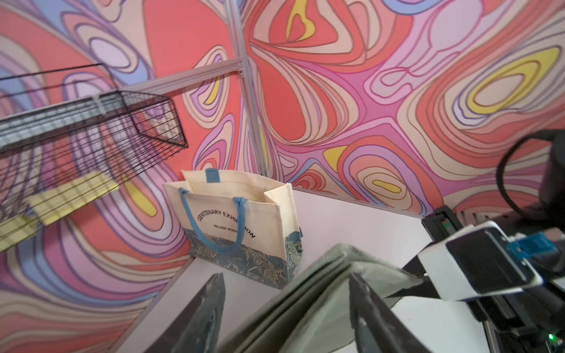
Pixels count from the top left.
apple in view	Nope.
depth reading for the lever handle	Lever handle not found.
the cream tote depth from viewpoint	43.1 centimeters.
